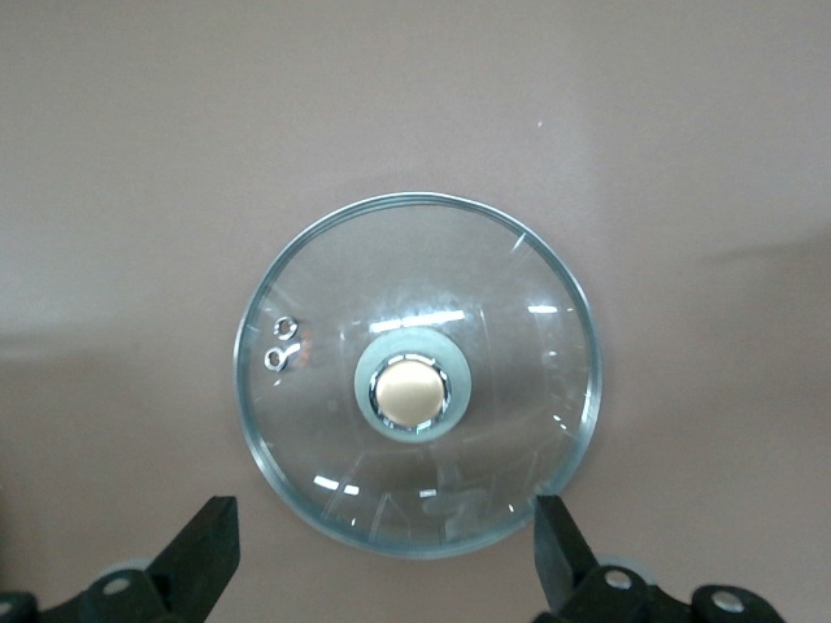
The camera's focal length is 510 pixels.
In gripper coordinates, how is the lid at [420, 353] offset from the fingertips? Right by 1.0 centimetres, up by 3.0 centimetres and forward by 13.2 centimetres.
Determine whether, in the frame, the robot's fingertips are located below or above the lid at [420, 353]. Below.
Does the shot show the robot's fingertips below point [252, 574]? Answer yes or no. No.
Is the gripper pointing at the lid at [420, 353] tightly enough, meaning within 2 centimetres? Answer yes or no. No.
